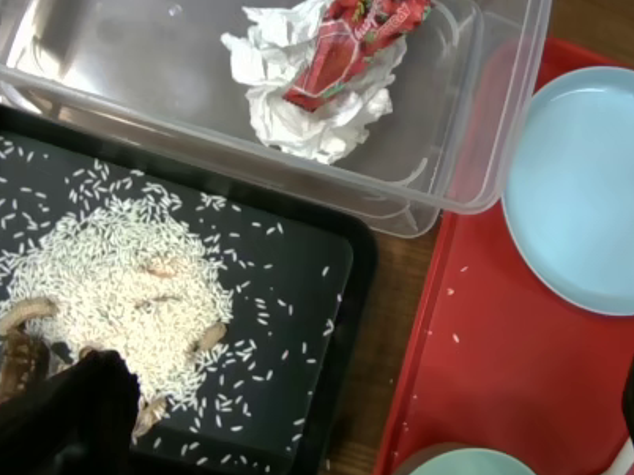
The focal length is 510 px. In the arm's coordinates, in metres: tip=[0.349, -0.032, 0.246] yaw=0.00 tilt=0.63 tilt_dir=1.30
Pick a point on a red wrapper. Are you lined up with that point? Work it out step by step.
Red wrapper: at (377, 11)
Where the gripper would land if lowered straight down: (308, 302)
Gap right in the picture ≈ 0.040 m
Gap up in the picture ≈ 0.194 m
Picture right, in the arm's axes = (cos(yaw), sin(yaw)) = (cos(0.00), sin(0.00)) = (1.000, 0.000)
Picture up, in the arm's axes = (-sin(yaw), cos(yaw)) = (0.000, 1.000)
Move = gap right × picture right + gap up × picture up = 0.040 × (1.000, 0.000) + 0.194 × (0.000, 1.000) = (0.040, 0.194) m
Goal = tip + move = (0.349, -0.032) + (0.040, 0.194) = (0.389, 0.162) m
Length of the move = √(0.040² + 0.194²) = 0.198 m
Lined up (within 0.02 m)? 0.198 ≥ 0.02, so no
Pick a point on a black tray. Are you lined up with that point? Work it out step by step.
Black tray: at (297, 237)
Where the gripper would land if lowered straight down: (308, 302)
Gap right in the picture ≈ -0.008 m
Gap up in the picture ≈ 0.043 m
Picture right, in the arm's axes = (cos(yaw), sin(yaw)) = (cos(0.00), sin(0.00)) = (1.000, 0.000)
Picture up, in the arm's axes = (-sin(yaw), cos(yaw)) = (0.000, 1.000)
Move = gap right × picture right + gap up × picture up = -0.008 × (1.000, 0.000) + 0.043 × (0.000, 1.000) = (-0.008, 0.043) m
Goal = tip + move = (0.349, -0.032) + (-0.008, 0.043) = (0.341, 0.011) m
Length of the move = √((-0.008)² + 0.043²) = 0.044 m
Lined up (within 0.02 m)? 0.044 ≥ 0.02, so no
